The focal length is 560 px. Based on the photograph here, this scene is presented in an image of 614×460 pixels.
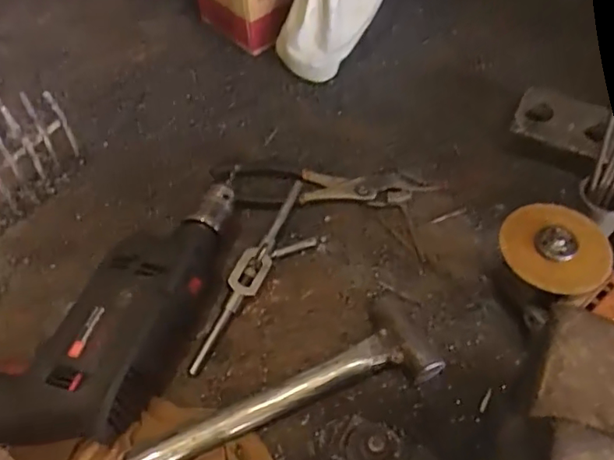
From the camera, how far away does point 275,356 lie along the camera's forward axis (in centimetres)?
46.3

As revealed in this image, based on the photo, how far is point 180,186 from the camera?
0.562 m

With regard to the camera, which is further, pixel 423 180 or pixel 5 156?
pixel 423 180

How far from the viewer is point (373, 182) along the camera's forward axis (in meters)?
0.548

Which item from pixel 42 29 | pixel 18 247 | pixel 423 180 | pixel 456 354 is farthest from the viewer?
pixel 42 29

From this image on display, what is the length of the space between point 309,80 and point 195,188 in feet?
0.599

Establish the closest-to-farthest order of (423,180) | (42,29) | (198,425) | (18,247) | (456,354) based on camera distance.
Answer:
(198,425), (456,354), (18,247), (423,180), (42,29)

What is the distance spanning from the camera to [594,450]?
24.0 cm

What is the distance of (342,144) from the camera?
0.590 m

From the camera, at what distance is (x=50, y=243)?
1.708 ft

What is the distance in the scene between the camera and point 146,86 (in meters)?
0.626

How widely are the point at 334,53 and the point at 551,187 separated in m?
0.259

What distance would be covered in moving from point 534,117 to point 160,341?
0.416m

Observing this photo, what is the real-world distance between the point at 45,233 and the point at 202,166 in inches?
6.39

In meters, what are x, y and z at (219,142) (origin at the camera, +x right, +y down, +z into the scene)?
(-0.092, -0.092, 0.590)

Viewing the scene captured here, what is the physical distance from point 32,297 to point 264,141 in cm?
26.7

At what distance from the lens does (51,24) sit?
689 mm

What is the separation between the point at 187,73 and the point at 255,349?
13.12 inches

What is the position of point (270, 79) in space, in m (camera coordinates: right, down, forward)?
(-0.041, -0.172, 0.641)

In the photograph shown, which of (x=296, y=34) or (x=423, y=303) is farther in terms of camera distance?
(x=296, y=34)

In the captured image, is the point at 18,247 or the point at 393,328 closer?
the point at 393,328

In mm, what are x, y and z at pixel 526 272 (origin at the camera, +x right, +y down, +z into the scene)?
(158, 31, 404)

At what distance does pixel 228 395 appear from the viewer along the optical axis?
443mm
